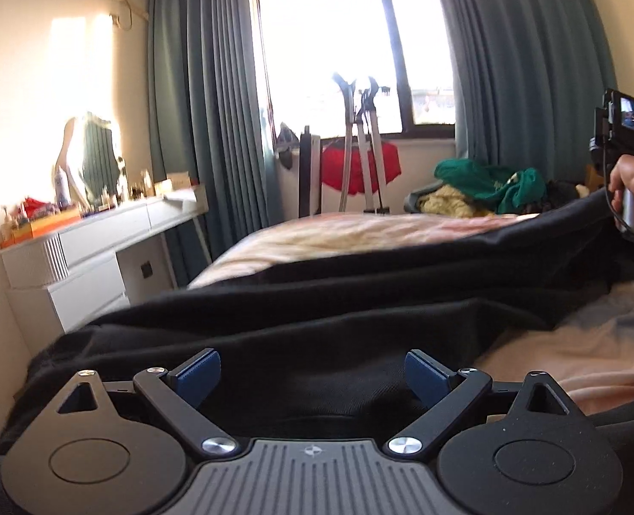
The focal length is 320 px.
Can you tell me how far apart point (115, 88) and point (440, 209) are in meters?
1.94

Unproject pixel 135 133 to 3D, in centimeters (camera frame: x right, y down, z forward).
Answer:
(-112.6, -79.2, 165.4)

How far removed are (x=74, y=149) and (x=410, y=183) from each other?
1.80m

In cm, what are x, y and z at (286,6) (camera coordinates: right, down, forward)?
(-19.7, -170.1, 164.5)

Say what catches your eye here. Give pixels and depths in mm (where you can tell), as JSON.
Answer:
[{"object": "white dresser", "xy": [96, 252], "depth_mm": 972}, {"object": "black garment", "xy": [353, 287]}, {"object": "steamer stand", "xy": [365, 149], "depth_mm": 1240}]

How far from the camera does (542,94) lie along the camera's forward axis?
1.31 metres

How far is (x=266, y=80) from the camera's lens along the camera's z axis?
1756mm

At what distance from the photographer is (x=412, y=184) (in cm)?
174.4

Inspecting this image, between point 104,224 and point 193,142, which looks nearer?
point 104,224

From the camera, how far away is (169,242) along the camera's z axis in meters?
1.90

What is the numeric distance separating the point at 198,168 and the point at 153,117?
50.4cm

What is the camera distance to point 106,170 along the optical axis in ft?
4.55

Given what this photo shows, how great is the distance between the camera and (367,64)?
1695 millimetres

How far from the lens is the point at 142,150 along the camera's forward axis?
1.73m

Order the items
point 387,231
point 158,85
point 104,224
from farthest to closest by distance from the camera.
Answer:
1. point 158,85
2. point 104,224
3. point 387,231

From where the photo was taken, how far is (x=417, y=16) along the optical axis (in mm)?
1503

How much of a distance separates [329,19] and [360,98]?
1.06 m

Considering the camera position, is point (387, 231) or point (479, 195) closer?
point (387, 231)
